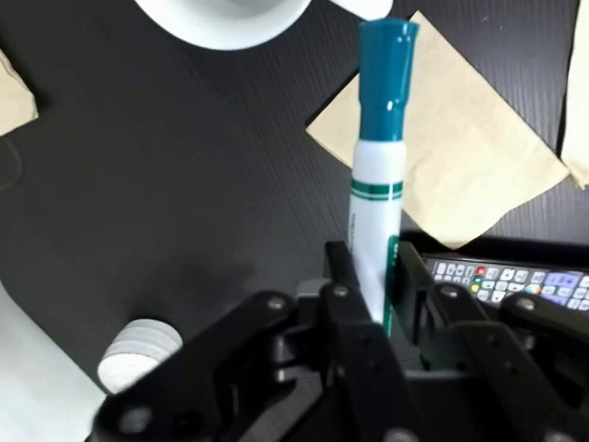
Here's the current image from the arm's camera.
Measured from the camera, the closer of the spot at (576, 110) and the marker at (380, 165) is the marker at (380, 165).
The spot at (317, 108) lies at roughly 324 mm from the camera.
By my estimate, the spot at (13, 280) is 447 mm from the camera.
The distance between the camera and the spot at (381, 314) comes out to 161 mm.
